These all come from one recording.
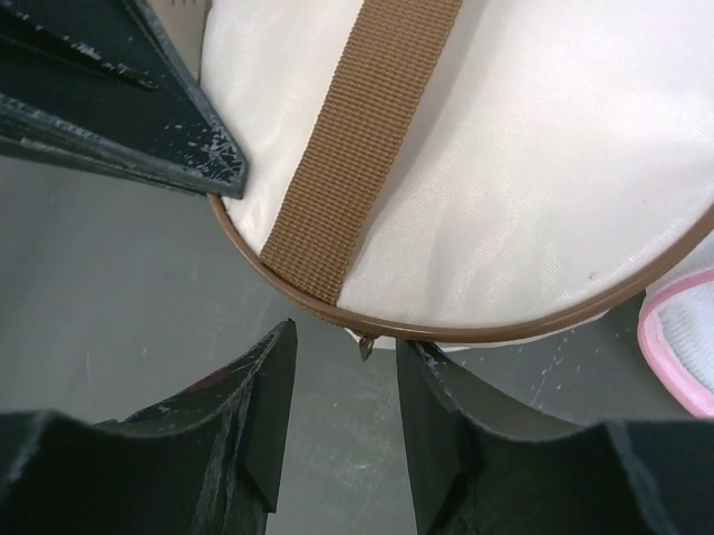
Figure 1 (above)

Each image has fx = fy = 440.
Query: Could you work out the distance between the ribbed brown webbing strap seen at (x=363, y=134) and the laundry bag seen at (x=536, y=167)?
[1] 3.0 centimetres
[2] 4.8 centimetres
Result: 2
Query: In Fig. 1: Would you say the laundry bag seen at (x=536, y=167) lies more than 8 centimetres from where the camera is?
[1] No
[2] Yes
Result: 2
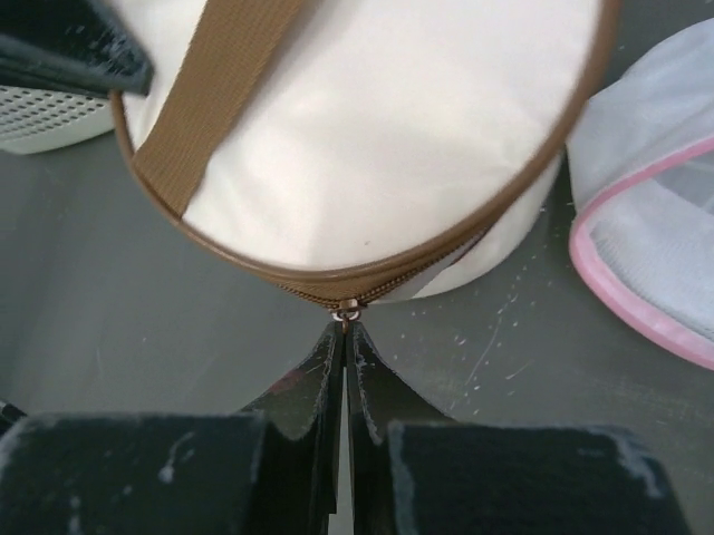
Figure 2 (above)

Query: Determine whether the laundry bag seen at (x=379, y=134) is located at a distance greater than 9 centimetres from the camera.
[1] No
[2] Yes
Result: 2
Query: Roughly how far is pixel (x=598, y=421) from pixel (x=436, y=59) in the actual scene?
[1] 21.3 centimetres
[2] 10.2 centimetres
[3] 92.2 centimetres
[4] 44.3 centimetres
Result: 1
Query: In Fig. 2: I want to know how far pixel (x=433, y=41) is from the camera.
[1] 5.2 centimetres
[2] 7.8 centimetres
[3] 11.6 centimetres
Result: 3
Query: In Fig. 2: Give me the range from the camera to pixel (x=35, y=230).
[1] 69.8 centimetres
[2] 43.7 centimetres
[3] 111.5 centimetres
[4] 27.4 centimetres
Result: 2
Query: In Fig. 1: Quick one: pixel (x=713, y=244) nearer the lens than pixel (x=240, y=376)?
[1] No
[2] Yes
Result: 1
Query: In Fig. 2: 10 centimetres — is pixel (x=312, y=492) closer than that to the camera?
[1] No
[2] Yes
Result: 2
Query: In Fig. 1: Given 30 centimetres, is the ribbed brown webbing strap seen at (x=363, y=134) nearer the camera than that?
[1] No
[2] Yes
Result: 2
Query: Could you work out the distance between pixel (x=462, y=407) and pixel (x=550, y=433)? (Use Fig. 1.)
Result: 1.9 centimetres
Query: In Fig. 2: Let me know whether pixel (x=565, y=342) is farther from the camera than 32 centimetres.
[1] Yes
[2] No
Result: 2
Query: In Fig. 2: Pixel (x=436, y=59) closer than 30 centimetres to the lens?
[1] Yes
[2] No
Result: 1
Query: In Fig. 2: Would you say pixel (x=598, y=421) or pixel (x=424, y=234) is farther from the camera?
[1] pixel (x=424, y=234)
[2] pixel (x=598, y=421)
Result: 2
